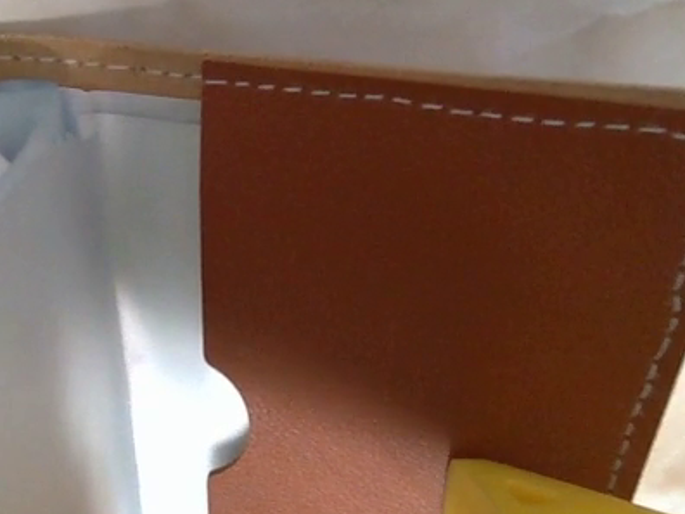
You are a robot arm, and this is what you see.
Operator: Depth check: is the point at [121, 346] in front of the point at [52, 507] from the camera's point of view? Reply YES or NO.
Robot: NO
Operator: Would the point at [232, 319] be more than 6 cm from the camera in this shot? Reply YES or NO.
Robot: YES
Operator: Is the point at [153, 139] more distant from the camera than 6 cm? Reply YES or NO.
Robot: YES
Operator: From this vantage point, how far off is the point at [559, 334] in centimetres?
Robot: 8.6
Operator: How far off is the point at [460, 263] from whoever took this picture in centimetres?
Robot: 8.5
